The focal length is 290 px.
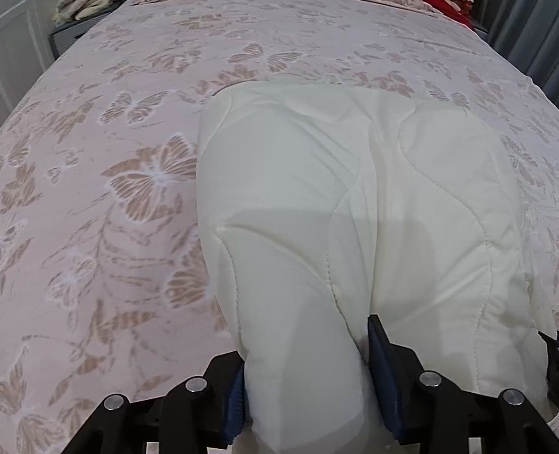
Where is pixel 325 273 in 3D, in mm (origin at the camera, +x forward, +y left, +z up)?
(120, -19, -20)

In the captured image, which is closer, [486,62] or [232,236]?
[232,236]

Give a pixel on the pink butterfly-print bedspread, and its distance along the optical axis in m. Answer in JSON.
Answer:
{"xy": [75, 227], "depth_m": 0.294}

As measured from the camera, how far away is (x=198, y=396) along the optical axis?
7.1 centimetres

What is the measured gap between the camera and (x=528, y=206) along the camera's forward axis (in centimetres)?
34.2

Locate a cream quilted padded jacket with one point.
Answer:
[358,209]

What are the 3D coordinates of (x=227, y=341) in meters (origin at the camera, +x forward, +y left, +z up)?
(0.235, 0.047, -0.098)

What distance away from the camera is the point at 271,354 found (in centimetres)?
10.2

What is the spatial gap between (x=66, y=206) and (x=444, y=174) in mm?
414

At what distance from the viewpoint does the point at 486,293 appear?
0.118 m

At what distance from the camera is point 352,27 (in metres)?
0.687

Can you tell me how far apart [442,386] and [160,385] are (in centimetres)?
22.7

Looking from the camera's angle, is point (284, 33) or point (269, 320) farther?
point (284, 33)

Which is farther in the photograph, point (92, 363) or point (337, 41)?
point (337, 41)

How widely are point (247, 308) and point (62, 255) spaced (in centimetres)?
29.4

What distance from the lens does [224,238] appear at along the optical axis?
0.430 ft

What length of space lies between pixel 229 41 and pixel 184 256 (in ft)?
1.794

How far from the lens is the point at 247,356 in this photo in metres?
0.105

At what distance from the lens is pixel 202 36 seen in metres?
0.599
